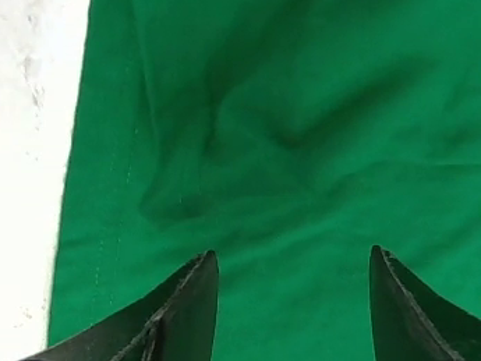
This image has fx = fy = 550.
How far must the fingertips go to be at the green cloth located at (x=457, y=63), in cm? Roughly is fine. Tell me briefly.
Answer:
Close to 10cm.
